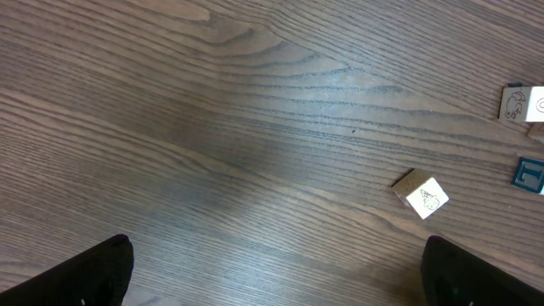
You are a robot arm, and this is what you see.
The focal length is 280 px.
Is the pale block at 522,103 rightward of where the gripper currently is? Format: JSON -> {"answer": true}
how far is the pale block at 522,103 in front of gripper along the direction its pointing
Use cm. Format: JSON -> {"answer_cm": 16.8}
